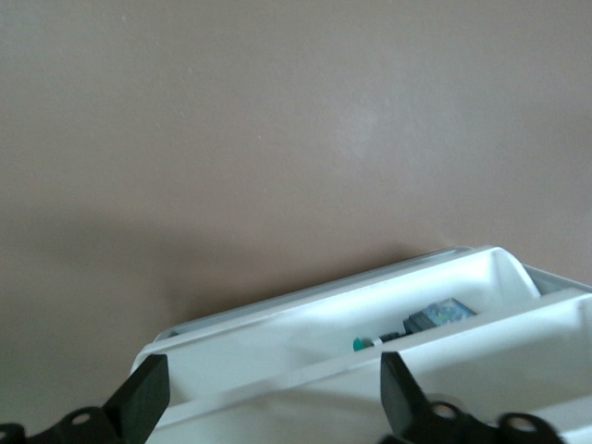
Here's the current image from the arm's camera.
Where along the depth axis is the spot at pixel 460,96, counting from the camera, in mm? 308 mm
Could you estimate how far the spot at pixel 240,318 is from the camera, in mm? 235 mm
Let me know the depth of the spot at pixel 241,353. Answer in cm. 23.3 cm
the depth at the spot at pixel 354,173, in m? 0.313 m
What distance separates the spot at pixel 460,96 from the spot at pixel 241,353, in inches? 10.8 in
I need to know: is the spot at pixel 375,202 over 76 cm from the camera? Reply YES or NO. NO
